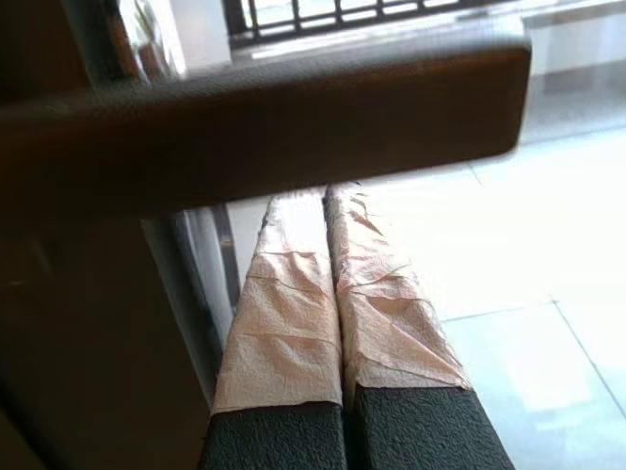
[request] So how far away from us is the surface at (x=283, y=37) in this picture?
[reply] ~180 cm
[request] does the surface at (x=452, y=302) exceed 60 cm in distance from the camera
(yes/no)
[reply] yes
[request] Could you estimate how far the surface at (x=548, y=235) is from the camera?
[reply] ~159 cm
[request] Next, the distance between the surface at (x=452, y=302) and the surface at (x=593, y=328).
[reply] ~30 cm
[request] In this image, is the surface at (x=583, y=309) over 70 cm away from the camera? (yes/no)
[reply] yes
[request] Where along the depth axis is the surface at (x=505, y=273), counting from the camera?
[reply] ~151 cm
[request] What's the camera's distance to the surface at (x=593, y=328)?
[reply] ~140 cm
